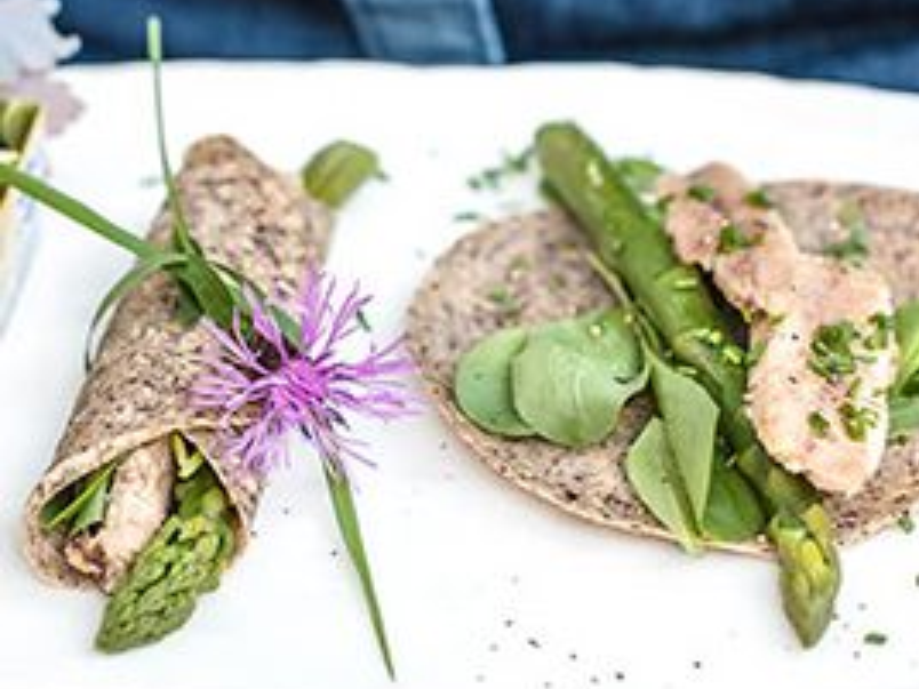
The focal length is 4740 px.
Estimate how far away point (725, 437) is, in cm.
85.4
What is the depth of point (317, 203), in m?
0.932
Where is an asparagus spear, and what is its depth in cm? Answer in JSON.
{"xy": [694, 351], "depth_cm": 86.9}
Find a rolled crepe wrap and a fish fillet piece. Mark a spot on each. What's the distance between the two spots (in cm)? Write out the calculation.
Rolled crepe wrap: at (173, 347), depth ≈ 85.7 cm
Fish fillet piece: at (793, 327), depth ≈ 86.3 cm
Gap in the image plane ≈ 11.3 cm
Depth gap = 86.3 − 85.7 = 0.6 cm
Total distance = √(gap in the image plane² + depth gap²) = √(11.3² + 0.6²) = 11.3 cm
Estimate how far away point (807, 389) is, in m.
0.848
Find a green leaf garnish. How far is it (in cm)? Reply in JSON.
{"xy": [687, 430], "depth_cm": 84.4}
